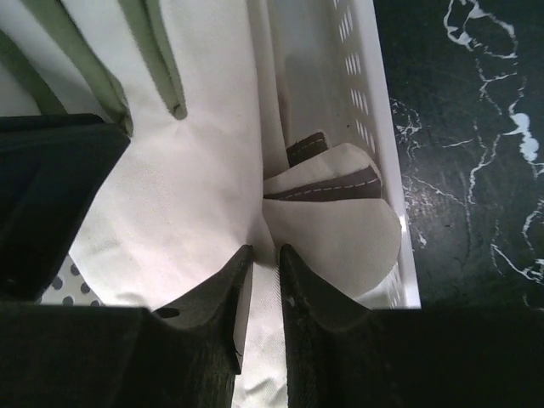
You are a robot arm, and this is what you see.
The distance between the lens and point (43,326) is 3.2 centimeters.
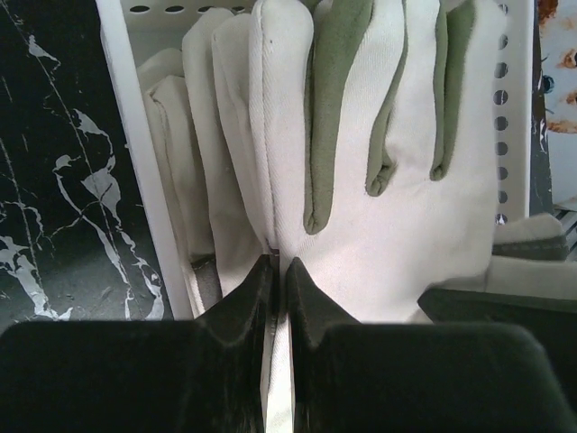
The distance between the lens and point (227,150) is 13.7 centimeters.
